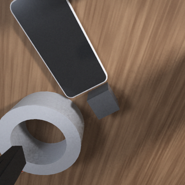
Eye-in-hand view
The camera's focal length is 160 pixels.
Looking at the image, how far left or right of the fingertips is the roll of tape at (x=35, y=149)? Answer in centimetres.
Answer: left: 10.7
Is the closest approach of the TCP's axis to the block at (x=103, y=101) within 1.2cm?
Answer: no
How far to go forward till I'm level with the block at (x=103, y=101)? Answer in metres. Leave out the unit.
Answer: 0.131
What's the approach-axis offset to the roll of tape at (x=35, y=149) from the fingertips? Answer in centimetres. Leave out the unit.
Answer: 14.4
